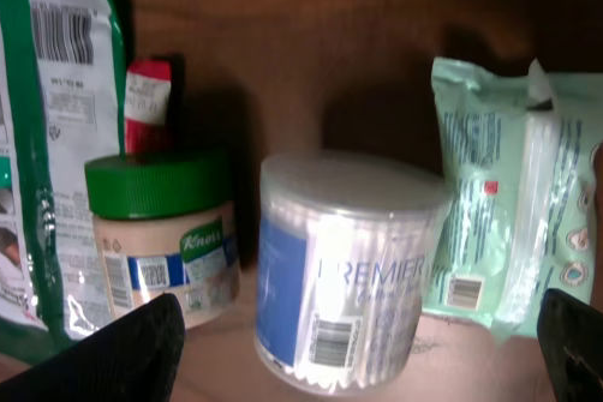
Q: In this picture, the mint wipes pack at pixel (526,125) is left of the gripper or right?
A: right
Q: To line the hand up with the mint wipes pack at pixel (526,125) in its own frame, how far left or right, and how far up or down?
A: right: 2.6 in, then up: 1.2 in
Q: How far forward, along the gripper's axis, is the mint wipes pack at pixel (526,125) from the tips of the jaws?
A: 2.9 in
